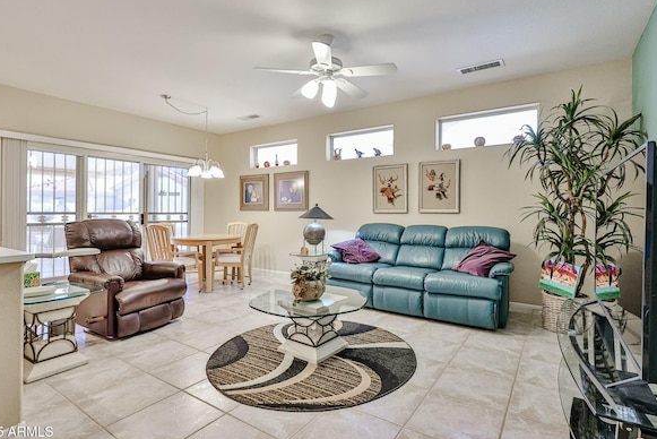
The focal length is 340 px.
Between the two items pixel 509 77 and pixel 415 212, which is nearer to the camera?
pixel 509 77

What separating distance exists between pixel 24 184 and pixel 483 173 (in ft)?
19.7

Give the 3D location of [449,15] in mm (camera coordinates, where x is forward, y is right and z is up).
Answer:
(2753, 996, 1678)

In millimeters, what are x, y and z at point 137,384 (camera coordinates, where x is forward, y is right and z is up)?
(2376, -1302, -1120)

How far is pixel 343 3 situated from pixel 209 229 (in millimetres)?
5598

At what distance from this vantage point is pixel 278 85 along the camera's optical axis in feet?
14.3

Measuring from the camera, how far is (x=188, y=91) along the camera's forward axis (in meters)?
4.59

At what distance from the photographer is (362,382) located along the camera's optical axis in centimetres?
236

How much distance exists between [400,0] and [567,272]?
2.87 metres

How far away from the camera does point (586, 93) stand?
12.1 feet

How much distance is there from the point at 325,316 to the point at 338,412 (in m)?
0.71

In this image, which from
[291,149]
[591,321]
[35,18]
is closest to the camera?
[591,321]

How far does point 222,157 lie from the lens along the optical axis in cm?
716

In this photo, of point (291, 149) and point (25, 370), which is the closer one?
point (25, 370)

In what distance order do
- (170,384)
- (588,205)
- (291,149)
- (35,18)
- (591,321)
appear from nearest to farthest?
(591,321), (170,384), (35,18), (588,205), (291,149)

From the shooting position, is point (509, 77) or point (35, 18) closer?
point (35, 18)

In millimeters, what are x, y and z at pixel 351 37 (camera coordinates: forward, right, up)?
(3130, 212, 1687)

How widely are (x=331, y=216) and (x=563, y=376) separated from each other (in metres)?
4.21

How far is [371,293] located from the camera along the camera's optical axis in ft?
13.3

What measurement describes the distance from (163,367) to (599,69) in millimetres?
5086

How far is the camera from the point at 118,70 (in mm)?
3923

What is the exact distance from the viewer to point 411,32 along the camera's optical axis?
303 cm

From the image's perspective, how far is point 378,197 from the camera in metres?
5.13
